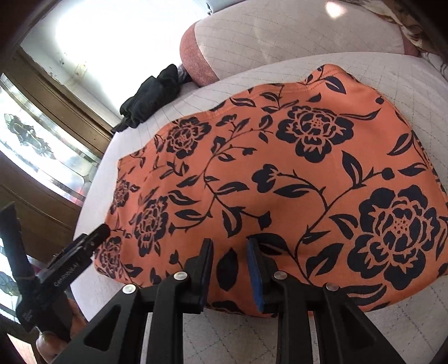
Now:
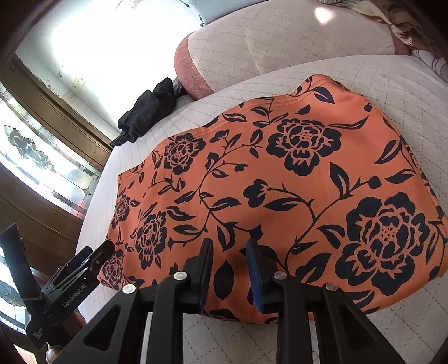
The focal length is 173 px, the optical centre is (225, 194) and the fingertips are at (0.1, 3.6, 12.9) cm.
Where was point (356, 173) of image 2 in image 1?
[369, 163]
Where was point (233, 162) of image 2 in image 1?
[241, 146]
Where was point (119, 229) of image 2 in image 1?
[117, 215]
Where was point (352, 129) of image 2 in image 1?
[365, 120]
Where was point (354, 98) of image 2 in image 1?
[365, 90]
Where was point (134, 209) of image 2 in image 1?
[134, 194]
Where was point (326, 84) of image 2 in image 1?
[338, 75]
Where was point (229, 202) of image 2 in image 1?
[236, 186]
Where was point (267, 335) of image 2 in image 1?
[272, 330]
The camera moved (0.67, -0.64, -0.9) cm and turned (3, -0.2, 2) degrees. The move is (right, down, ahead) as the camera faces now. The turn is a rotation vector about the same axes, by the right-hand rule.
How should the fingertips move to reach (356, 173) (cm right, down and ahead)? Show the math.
Match in image 1: (369, 163)
Lens distortion: too large to triangulate
Depth ≈ 11.1 cm
Right of the camera ≈ 10.7 cm
Down from the camera ≈ -1.7 cm
Offset = (right, down, depth) - fingertips = (10.7, -1.7, 11.1) - (0.1, 3.6, 12.9) = (10.6, -5.3, -1.8) cm
Between the fingers? no
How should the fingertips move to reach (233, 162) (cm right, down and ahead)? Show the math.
Match in image 1: (241, 146)
Lens distortion: small
Without the rotation = (241, 146) rotated by (-3, 0.2, -2) degrees = (240, 155)
Disparity in x = 240 - 233 = 7 px, too small to triangulate
Depth ≈ 18.1 cm
Right of the camera ≈ 0.8 cm
Down from the camera ≈ -3.5 cm
Offset = (right, down, depth) - fingertips = (0.8, -3.5, 18.1) - (0.1, 3.6, 12.9) = (0.7, -7.1, 5.2) cm
Between the fingers? no
